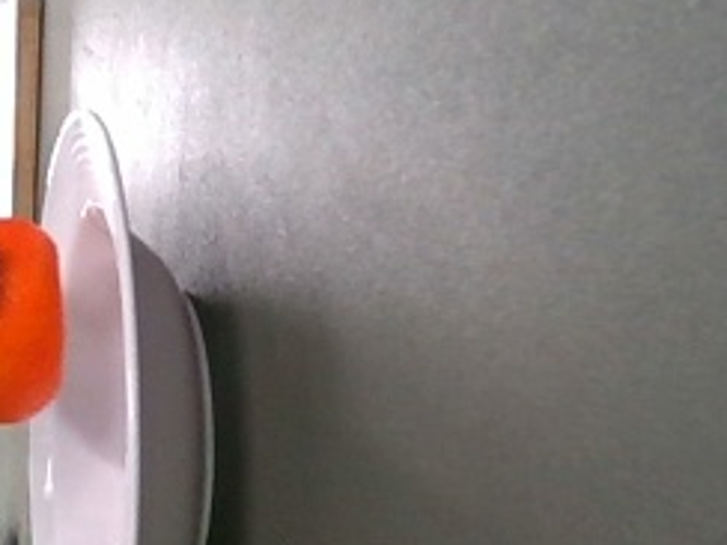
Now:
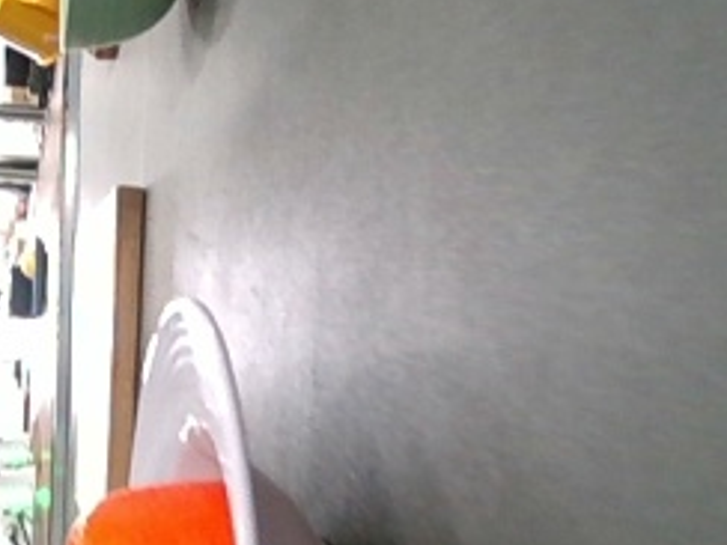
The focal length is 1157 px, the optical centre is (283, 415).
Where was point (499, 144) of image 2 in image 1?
[303, 14]
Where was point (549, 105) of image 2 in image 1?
out of view
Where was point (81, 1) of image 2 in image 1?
out of view
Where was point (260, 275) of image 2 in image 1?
[147, 89]
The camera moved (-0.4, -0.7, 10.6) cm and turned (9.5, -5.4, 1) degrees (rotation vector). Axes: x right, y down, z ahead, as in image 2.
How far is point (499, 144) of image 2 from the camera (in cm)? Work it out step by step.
Match in image 1: (303, 14)
Lens distortion: small
Corrected for the turn = (303, 14) rotated by (-9.5, 5.4, -1) degrees = (405, 216)
Parallax in x = 405 - 499 = -94 px
Pixels from centre = 405 - 283 = 122 px
Depth = (focal length * move right - pixels from centre * move ahead) / parallax = (1157 * (-0.4) - 122 * 10.6) / (-94) = (-462.8 - 1293.2) / (-94) = -1756 / (-94) = 18.7 cm
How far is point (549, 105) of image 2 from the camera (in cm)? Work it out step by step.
Match in image 1: out of view, so can't triangulate
Depth ≈ 16.7 cm
